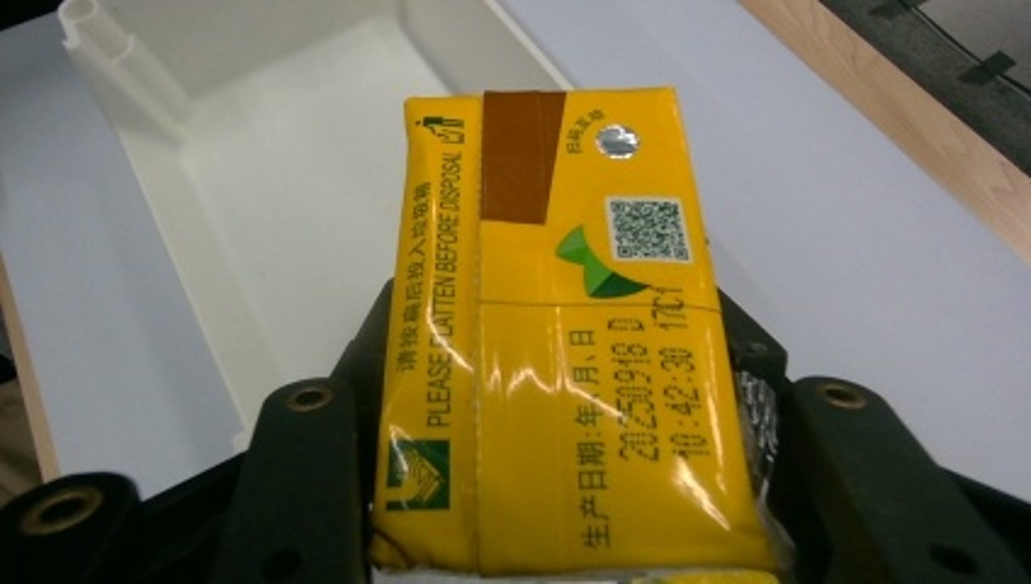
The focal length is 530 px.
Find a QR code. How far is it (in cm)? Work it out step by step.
Location: (645, 217)
Edge pixels: (611, 229), (684, 229)
Apparent span = 684 − 611 = 73 px
Physical span ≈ 1.1 cm
Depth = focal length × physical span / apparent span = 530 × 1.1 / 73 = 8.0 cm
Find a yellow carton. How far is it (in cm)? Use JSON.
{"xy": [562, 468], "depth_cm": 6.6}
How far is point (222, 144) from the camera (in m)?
0.335
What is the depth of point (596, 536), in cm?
6.3
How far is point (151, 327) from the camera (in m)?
0.291
